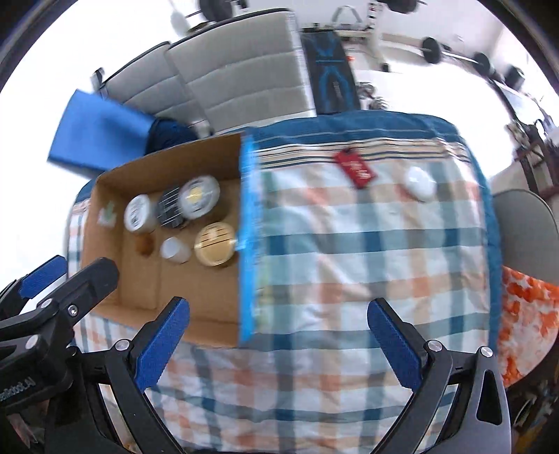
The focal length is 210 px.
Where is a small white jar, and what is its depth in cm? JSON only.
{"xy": [173, 248], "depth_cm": 33.6}
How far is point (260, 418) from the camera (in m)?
0.280
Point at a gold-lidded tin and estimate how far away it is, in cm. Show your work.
Pixel: (215, 243)
Edges: (212, 223), (217, 265)
Apparent size = √((217 − 212)² + (265 − 223)²) = 42 px
Physical size ≈ 6.9 cm
Distance from the camera = focal length × physical size ÷ apparent size = 210 × 6.9 ÷ 42 = 34.5 cm
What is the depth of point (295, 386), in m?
0.284
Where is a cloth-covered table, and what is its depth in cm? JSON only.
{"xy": [367, 251], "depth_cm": 30.4}
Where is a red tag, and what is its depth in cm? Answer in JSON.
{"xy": [355, 168], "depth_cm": 32.2}
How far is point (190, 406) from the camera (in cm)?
30.4
